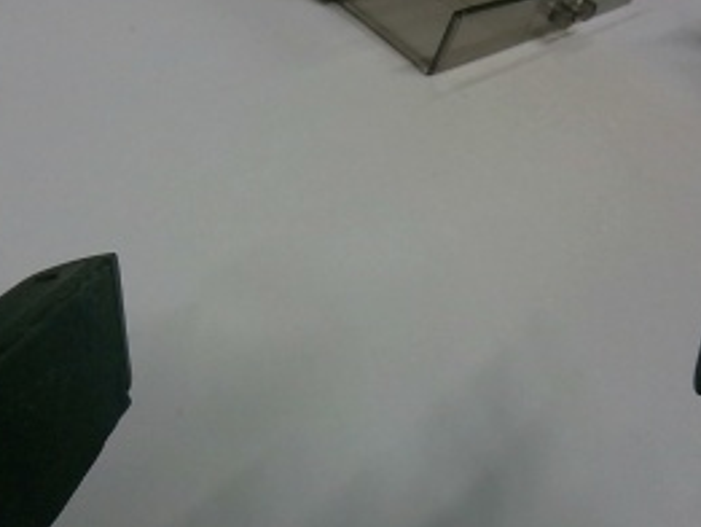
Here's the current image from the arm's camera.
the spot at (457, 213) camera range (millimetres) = 203
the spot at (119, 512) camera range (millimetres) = 118
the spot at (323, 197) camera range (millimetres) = 193
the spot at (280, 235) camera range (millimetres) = 178
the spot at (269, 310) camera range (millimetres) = 159
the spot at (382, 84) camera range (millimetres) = 247
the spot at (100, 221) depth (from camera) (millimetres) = 165
